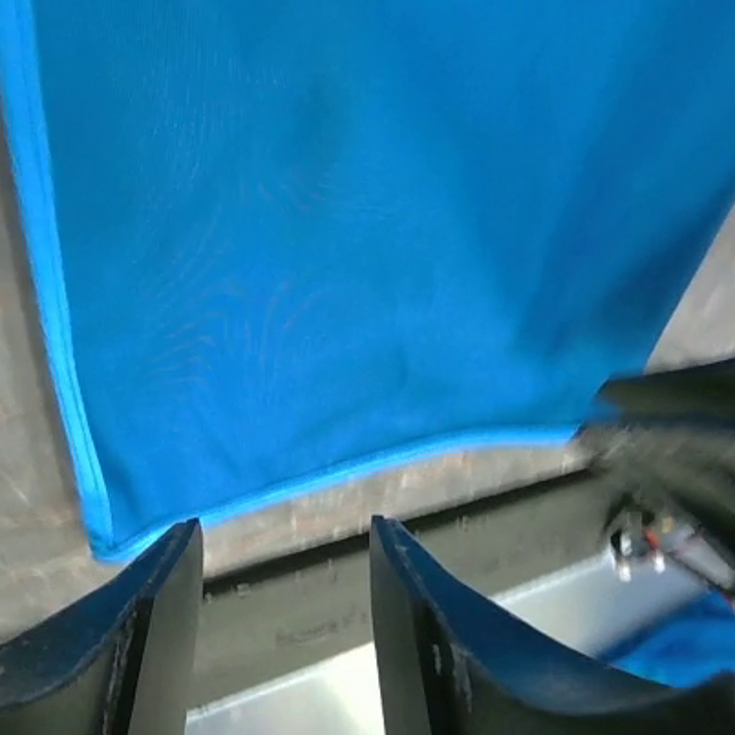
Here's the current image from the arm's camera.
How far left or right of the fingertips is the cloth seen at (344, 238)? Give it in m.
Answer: About 0.017 metres to the right, I think.
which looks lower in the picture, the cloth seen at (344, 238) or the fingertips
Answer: The fingertips are lower in the picture.
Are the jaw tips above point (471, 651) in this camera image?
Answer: Yes.
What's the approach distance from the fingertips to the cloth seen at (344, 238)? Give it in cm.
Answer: 10.1 centimetres forward.
